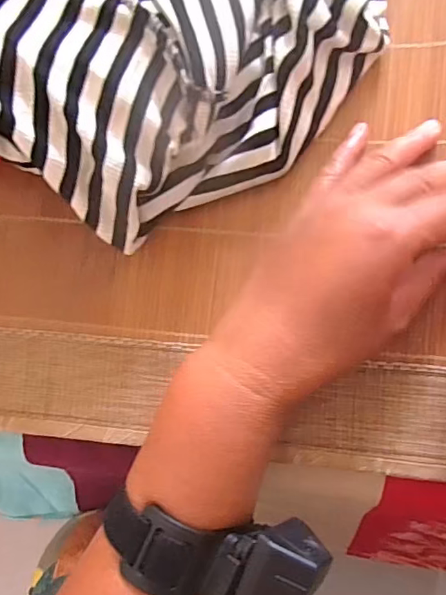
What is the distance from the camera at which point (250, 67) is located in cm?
28.3

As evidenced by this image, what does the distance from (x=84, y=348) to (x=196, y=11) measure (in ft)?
0.603

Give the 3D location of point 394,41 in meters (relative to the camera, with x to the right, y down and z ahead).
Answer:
(0.100, -0.144, 0.308)

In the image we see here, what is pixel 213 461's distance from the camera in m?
0.224

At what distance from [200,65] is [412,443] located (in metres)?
0.217

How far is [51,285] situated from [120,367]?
0.217 feet

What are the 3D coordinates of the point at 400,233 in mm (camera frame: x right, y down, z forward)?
(76, -26, 219)

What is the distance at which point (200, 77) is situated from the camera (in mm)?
253

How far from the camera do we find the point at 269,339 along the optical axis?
0.226m

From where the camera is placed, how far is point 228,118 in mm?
292

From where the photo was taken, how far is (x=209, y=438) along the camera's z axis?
0.225 meters

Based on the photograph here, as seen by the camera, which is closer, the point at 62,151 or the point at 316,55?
the point at 62,151

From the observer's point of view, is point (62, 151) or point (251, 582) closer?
point (251, 582)

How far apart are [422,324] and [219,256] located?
0.120m

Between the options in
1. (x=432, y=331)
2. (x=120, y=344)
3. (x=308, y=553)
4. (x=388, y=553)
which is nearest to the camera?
(x=308, y=553)

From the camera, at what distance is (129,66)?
254 mm

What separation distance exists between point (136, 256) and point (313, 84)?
0.136 metres

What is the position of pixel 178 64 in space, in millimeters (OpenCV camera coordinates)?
(-19, -105, 252)

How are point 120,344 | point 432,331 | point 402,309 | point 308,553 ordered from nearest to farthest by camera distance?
point 308,553
point 402,309
point 432,331
point 120,344

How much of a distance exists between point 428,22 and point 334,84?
68mm

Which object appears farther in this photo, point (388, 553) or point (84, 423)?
point (388, 553)

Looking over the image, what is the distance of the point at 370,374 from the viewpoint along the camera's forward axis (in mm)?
279

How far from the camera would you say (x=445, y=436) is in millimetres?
267
